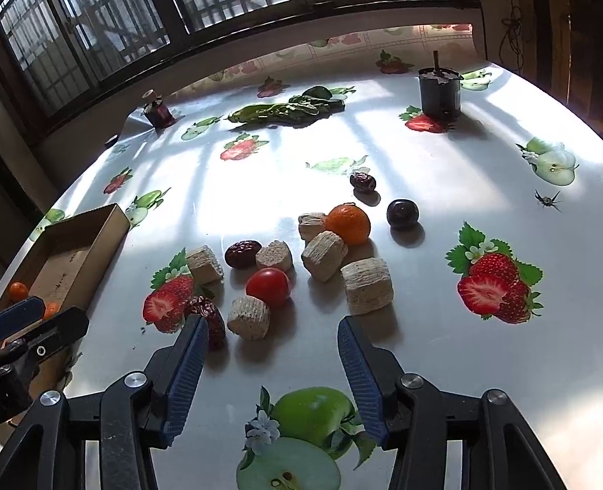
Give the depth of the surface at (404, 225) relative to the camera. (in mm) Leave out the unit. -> 233
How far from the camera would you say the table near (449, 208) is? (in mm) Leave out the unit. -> 244
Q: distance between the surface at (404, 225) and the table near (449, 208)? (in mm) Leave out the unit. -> 51
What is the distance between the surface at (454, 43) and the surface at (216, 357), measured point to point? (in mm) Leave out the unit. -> 683
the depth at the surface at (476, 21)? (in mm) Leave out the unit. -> 861
